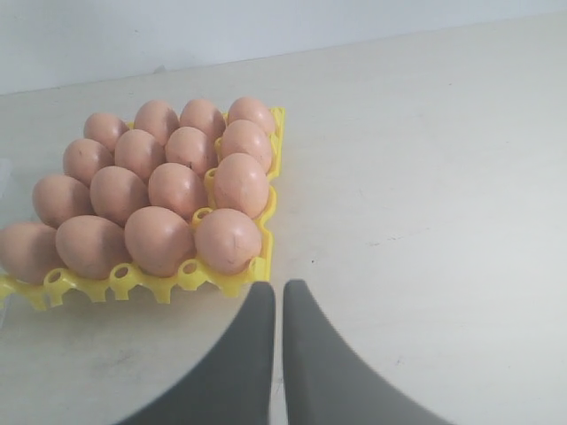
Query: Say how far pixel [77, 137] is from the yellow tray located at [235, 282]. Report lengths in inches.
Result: 13.3 in
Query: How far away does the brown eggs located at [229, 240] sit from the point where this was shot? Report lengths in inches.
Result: 11.1 in
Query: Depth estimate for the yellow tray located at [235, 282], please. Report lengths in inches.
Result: 11.4 in
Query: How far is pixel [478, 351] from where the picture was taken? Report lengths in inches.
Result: 10.4 in
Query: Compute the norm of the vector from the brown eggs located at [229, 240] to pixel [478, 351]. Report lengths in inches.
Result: 6.5 in
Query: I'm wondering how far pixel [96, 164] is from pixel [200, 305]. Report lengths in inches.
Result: 5.9 in
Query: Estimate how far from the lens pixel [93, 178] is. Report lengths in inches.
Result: 13.2 in
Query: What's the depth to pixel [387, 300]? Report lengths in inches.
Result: 11.7 in
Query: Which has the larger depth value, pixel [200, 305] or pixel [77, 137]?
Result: pixel [77, 137]
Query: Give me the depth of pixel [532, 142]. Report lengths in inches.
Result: 16.0 in
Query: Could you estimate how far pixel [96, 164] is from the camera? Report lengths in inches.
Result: 14.4 in
